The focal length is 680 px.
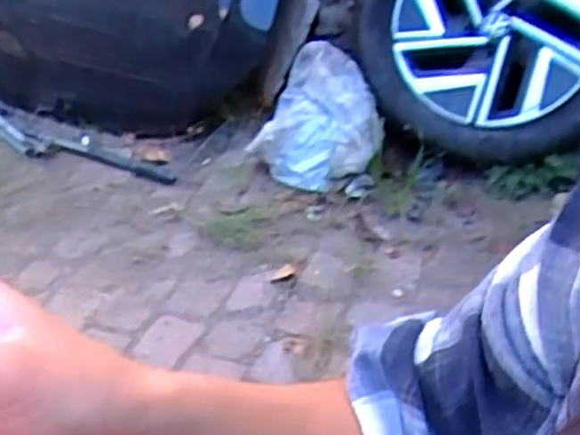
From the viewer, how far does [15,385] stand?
0.217 meters

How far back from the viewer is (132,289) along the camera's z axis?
55.53 inches

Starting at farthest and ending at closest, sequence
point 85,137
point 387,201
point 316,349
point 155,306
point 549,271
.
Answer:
point 85,137 → point 387,201 → point 155,306 → point 316,349 → point 549,271

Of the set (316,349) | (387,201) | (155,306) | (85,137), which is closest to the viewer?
(316,349)

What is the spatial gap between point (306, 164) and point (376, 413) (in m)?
1.262

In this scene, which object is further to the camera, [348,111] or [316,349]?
[348,111]

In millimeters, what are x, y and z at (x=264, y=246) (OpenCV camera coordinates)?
(-55, 62, 1469)

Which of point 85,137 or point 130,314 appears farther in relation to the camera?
point 85,137

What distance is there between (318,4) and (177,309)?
0.958 meters

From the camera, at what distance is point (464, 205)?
1539 mm

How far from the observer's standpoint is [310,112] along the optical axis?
1.656 meters

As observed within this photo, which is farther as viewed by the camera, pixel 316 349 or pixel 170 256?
pixel 170 256

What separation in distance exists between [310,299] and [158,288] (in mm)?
314

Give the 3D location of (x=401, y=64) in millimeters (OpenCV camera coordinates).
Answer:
(263, -360, 1610)

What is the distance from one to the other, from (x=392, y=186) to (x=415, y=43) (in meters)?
0.356

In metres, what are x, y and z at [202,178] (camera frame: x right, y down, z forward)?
(-0.223, -0.098, 1.738)

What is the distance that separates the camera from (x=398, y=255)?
56.18 inches

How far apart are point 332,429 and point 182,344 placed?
37.46 inches

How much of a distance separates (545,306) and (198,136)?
1650mm

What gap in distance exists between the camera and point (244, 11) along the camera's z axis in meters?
1.959

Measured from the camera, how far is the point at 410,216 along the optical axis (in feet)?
4.983

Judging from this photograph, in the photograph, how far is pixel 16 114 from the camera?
6.633 ft

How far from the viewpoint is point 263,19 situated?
6.519ft
